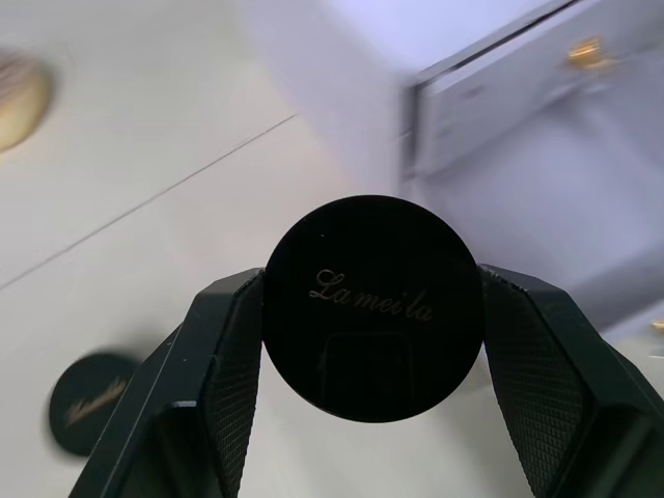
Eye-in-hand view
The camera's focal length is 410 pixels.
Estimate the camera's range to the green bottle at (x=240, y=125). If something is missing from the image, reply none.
none
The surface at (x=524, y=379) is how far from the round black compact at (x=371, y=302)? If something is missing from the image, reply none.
around 3.3 centimeters
